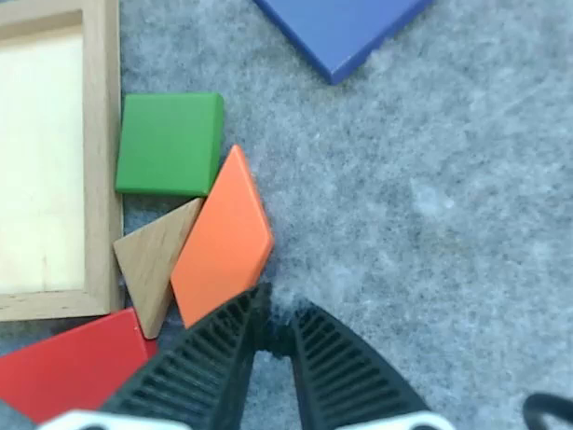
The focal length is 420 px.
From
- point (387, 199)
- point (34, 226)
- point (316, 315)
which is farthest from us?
point (34, 226)

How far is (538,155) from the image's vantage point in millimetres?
126

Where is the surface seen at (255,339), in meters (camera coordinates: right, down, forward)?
(-0.008, 0.034, 0.113)

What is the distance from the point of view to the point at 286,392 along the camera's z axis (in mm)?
132

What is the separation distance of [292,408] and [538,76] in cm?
13.0

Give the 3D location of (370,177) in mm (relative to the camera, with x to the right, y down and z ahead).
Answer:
(27, -12, 136)

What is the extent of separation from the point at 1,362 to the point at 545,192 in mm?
187

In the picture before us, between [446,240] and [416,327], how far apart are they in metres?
0.028

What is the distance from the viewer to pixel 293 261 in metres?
0.138

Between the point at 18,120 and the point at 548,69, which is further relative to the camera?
the point at 18,120

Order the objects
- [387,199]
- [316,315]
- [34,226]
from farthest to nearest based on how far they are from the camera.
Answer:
[34,226]
[387,199]
[316,315]

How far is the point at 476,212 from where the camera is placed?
12.8 centimetres

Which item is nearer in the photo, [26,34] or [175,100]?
[175,100]

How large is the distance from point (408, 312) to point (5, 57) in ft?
0.597

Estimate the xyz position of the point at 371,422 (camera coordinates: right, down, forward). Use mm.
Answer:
(16, 38, 78)

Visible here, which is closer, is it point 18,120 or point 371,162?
point 371,162

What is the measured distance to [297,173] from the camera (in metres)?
0.142

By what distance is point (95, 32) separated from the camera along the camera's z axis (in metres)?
0.164

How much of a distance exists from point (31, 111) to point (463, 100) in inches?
6.22

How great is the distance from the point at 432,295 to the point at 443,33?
0.086 m

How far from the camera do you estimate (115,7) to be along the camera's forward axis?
16.0cm

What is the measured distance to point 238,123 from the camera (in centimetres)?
14.9

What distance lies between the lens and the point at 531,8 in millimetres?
134
